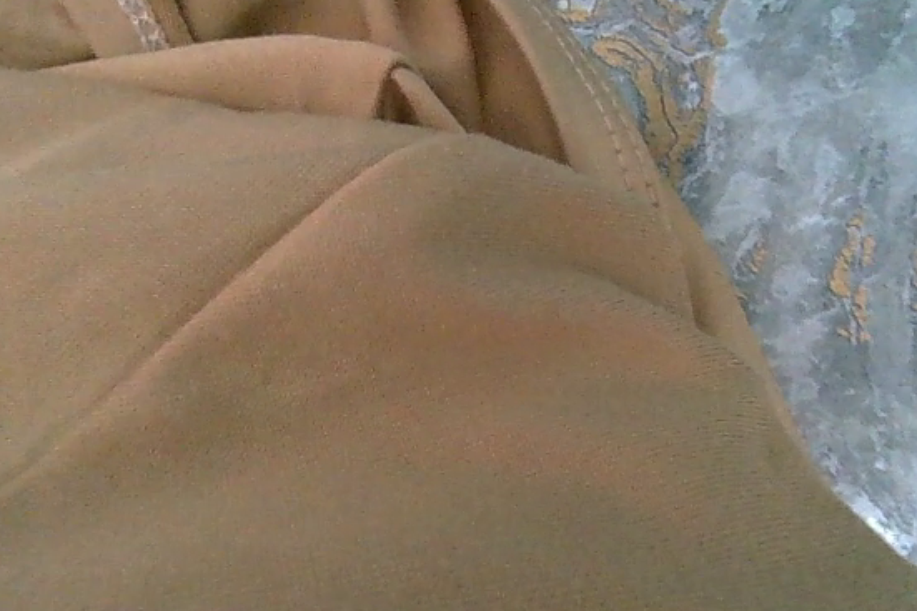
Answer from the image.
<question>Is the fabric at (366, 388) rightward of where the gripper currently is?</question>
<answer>Nope.</answer>
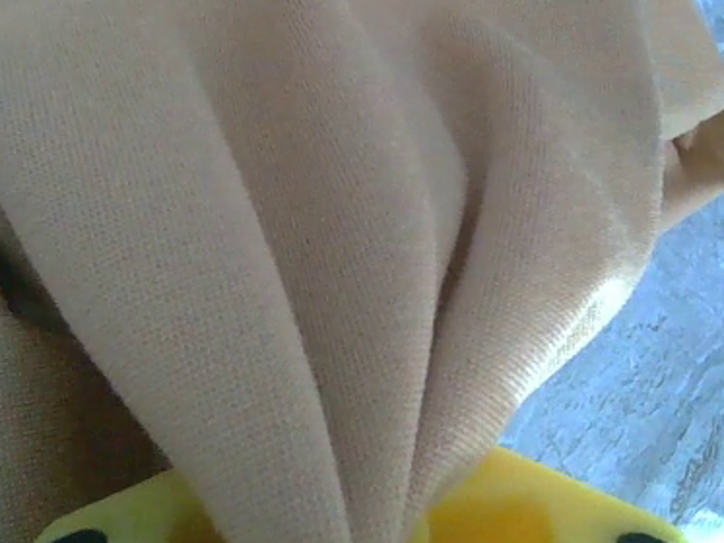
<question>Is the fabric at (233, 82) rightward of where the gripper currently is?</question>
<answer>Nope.</answer>
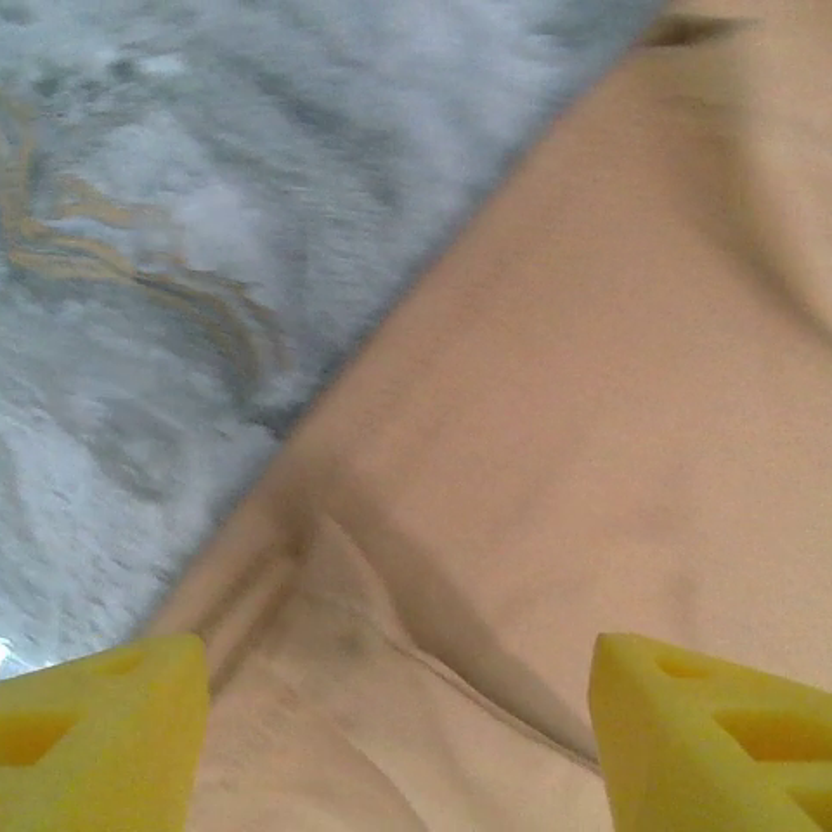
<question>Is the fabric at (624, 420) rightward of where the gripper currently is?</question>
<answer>Yep.</answer>
